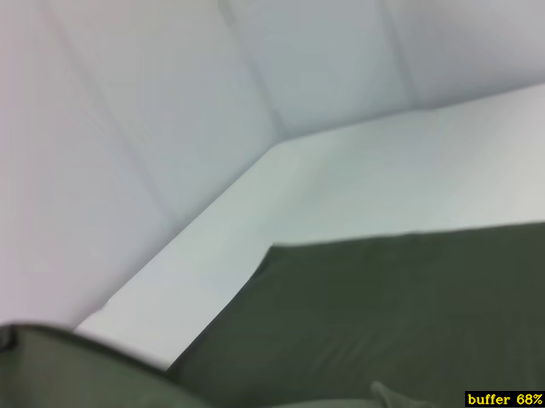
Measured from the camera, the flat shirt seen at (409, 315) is 0.523 meters away.
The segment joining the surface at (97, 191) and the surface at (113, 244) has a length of 0.107 meters.
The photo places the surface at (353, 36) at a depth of 1.029 meters.
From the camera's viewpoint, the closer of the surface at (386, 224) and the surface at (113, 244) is the surface at (386, 224).
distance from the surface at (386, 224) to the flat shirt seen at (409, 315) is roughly 0.199 meters
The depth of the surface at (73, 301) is 0.943 meters.
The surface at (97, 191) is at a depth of 0.974 meters.
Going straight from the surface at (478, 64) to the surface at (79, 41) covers 0.714 meters.
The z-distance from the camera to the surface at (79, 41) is 0.942 meters.
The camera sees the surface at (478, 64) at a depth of 0.921 meters.
